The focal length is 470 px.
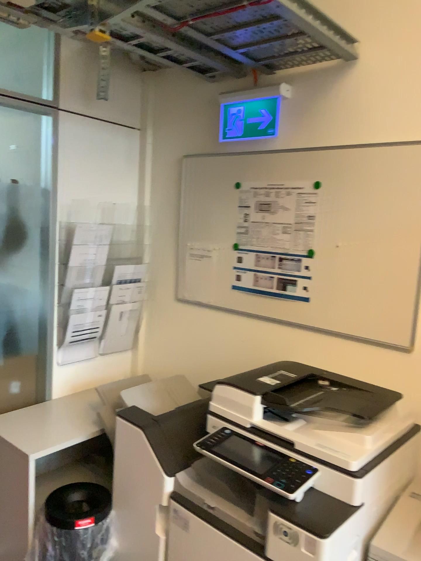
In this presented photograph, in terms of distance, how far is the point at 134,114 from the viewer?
2465 millimetres

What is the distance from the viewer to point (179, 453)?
170 cm

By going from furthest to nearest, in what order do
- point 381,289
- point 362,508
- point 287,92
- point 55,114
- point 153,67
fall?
point 153,67, point 55,114, point 287,92, point 381,289, point 362,508

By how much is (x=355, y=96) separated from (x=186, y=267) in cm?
111

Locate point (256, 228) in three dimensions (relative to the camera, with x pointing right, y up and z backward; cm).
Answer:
(21, 21, -208)

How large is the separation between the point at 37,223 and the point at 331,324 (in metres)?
1.43

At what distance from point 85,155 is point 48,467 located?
152 cm

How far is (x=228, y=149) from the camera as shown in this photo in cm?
218

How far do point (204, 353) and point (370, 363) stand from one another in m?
0.85

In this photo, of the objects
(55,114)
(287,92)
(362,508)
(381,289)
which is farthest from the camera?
(55,114)

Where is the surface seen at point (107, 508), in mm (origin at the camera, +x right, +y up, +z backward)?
(-430, -986, -1964)

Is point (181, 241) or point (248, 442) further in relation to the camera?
point (181, 241)

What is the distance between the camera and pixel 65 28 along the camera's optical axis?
5.25 feet

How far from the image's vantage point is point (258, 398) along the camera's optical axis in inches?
63.9

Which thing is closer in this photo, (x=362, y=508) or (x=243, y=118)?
(x=362, y=508)

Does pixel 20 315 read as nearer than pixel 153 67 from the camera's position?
Yes

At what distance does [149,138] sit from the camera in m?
2.52

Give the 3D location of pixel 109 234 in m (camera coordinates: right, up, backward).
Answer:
(-0.53, 0.21, -2.46)

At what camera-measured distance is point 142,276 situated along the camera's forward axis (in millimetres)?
2584

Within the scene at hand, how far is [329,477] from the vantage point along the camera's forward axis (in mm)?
1355

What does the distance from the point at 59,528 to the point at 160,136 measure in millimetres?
1854

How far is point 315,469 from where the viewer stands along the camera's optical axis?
4.52ft

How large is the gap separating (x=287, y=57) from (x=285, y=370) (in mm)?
1230
